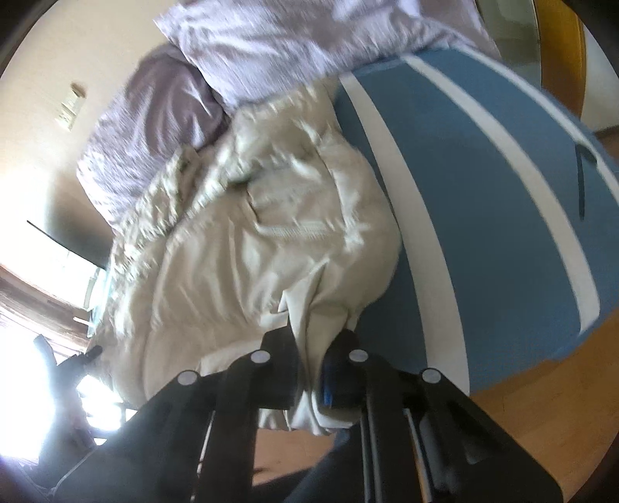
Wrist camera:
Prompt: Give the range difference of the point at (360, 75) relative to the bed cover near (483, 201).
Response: Roughly 177 millimeters.

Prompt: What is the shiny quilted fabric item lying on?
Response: It is lying on a striped bed.

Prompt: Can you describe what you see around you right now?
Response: I see a bed with a blue and white striped surface and shiny pillows at the far end. A puffy cream-coloured fabric item is spread across it, and my gripper is at its near edge. There is a bright window area to the left and a brown floor to the right.

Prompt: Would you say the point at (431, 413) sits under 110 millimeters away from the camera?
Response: Yep.

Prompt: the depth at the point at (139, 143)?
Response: Roughly 440 millimeters.

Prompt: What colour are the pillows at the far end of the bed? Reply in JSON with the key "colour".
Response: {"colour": "light purple"}

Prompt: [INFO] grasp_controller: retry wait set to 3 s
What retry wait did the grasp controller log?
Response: 3 s

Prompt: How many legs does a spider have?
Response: A spider has eight legs.

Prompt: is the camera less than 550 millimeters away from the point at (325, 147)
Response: Yep.

